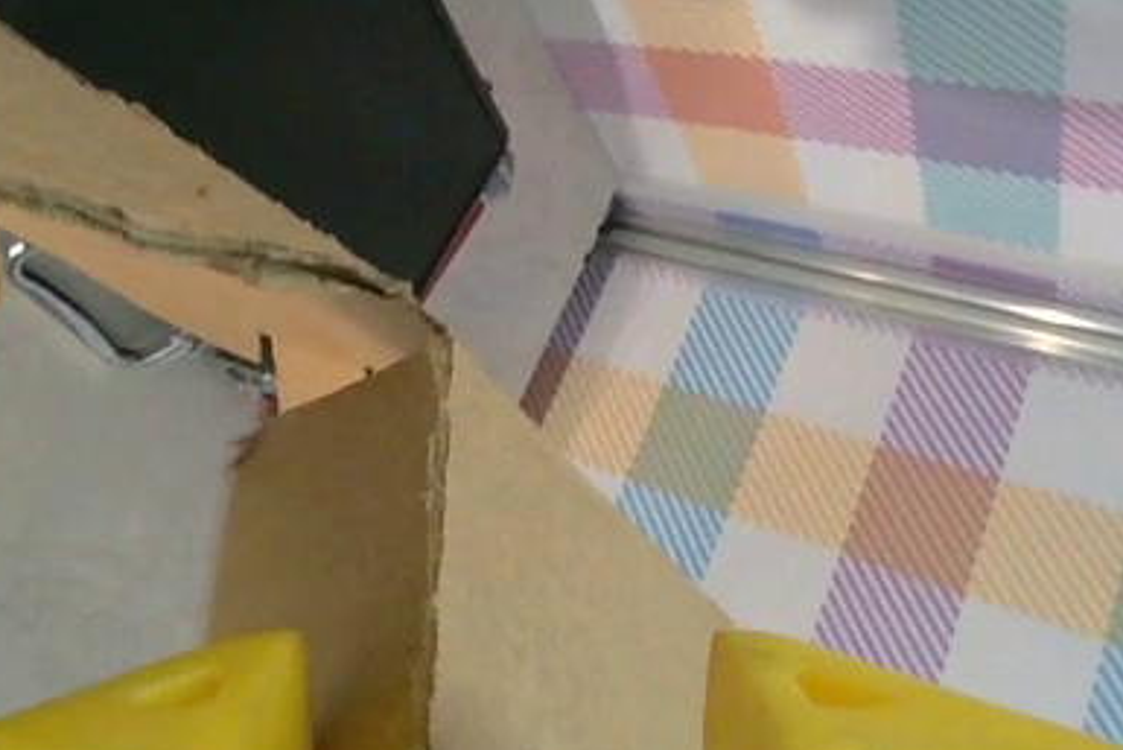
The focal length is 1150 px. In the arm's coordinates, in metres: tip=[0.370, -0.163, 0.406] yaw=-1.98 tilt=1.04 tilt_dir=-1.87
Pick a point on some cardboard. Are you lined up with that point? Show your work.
Cardboard: pixel (386, 553)
Going straight down, the gripper lands at: (430, 658)
Error right in the picture: about 0.002 m
Error up in the picture: about 0.008 m
Picture right, in the arm's axes = (cos(yaw), sin(yaw)) = (cos(-1.98), sin(-1.98)) = (-0.398, -0.917)
Picture up, in the arm's axes = (-sin(yaw), cos(yaw)) = (0.917, -0.398)
Move = error right * picture right + error up * picture up = 0.002 * (-0.398, -0.917) + 0.008 * (0.917, -0.398) = (0.007, -0.005) m
New position = tip + move = (0.370, -0.163) + (0.007, -0.005) = (0.377, -0.168) m
Length of the move = sqrt(0.007^2 + (-0.005)^2) = 0.009 m
Lined up (within 0.02 m)? 0.009 < 0.02, so yes
